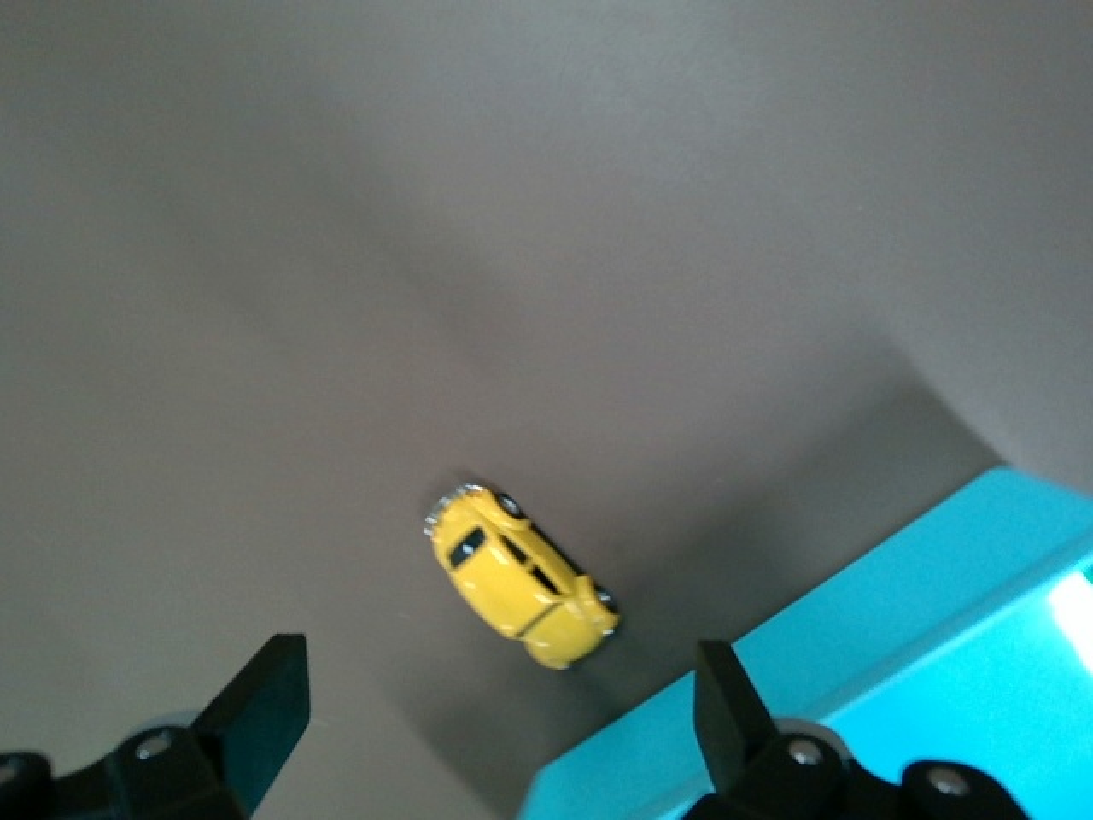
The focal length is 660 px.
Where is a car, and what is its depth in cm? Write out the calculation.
Position in the image: (521, 576)
Edges: (438, 502), (591, 651)
Span in pixels = sqrt((591 - 438)^2 + (651 - 502)^2) = 214 px
Physical span ≈ 11.0 cm
Depth = focal length * physical span / span in pixels = 660 * 11.0 / 214 = 33.9 cm
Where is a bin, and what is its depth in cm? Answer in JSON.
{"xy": [853, 682], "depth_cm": 24.7}
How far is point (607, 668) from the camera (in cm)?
35.8
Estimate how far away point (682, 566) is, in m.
0.34
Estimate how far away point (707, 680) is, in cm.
13.4
